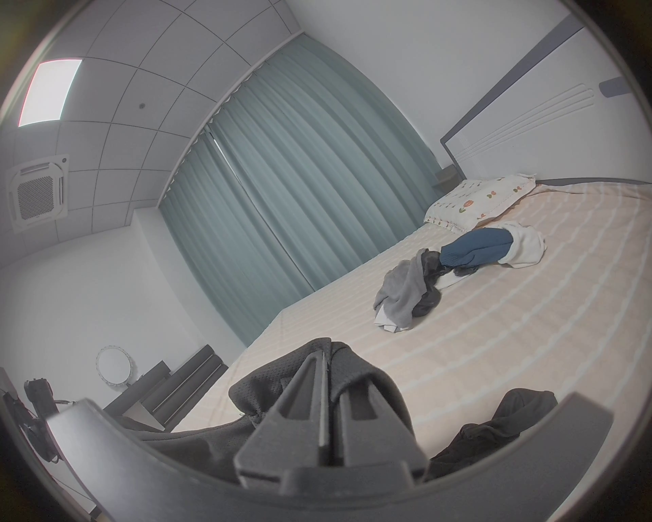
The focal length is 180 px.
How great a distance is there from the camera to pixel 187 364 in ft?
5.45

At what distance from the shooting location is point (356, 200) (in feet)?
5.04

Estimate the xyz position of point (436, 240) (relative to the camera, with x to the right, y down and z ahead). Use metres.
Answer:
(0.557, -0.104, 0.790)

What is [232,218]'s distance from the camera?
1900 millimetres

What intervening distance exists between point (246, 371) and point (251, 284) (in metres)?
1.42

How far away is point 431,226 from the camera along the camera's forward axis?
100.7 cm

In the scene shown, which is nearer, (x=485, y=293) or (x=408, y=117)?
(x=485, y=293)

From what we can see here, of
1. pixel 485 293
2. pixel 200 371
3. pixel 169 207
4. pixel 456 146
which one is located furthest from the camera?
pixel 169 207

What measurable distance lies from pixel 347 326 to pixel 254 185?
5.700 ft

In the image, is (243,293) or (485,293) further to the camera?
(243,293)

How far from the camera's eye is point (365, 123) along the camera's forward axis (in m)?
1.33

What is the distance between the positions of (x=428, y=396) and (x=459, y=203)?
0.84 metres

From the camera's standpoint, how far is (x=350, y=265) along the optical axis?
1718 millimetres

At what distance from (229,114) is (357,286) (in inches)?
94.08

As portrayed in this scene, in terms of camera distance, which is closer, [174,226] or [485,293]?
[485,293]

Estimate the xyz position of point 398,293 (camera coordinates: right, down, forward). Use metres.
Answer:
(0.197, 0.086, 0.453)

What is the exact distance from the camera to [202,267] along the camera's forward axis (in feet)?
7.35

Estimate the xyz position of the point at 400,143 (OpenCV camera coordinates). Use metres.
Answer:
(0.671, -1.044, 1.312)

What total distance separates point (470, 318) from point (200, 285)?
3.04 metres

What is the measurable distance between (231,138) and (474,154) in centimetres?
229.9

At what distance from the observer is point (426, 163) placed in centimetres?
130.8

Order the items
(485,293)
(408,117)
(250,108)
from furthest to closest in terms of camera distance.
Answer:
(250,108) > (408,117) > (485,293)

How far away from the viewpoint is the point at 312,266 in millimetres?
1820
